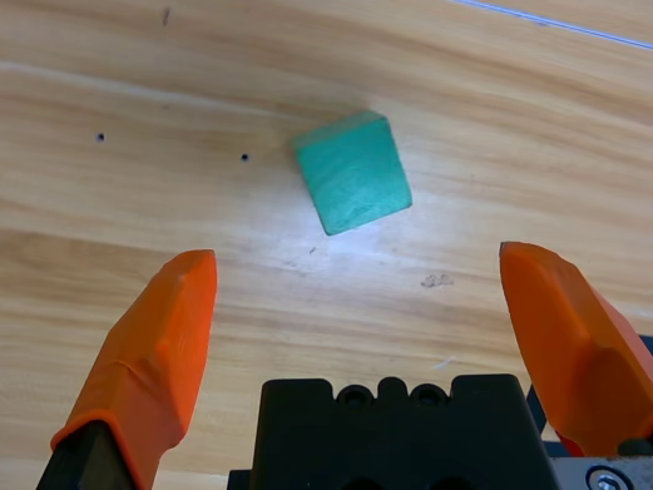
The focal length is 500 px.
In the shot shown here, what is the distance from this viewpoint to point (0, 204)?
234 millimetres

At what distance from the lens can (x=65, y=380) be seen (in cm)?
26.9

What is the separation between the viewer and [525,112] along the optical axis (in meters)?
0.245

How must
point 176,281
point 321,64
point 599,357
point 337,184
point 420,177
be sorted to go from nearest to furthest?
point 599,357, point 176,281, point 337,184, point 321,64, point 420,177

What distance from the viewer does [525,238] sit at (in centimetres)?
26.8

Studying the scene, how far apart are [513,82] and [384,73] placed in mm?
65

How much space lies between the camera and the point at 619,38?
0.777ft

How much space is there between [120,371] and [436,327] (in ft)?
0.711

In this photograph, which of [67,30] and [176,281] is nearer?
[176,281]

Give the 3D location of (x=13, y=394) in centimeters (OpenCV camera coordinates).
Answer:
(-17.1, 8.1, 26.8)

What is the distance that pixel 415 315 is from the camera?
27.7cm

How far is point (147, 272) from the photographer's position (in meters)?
0.253

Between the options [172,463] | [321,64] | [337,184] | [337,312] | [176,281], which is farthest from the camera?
[172,463]

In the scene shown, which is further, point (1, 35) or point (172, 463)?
point (172, 463)

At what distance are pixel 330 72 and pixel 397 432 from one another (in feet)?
0.628

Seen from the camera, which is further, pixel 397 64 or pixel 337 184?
pixel 397 64

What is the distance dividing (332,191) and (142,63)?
0.346ft

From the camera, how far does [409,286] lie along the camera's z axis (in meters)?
0.271

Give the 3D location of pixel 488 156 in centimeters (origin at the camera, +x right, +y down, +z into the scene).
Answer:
(8.3, -4.6, 25.1)

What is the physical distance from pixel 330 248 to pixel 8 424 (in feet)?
0.672

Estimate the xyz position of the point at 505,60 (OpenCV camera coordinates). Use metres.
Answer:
(0.087, -0.089, 0.235)

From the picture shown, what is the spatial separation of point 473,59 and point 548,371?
17.2 cm

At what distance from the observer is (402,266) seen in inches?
10.50
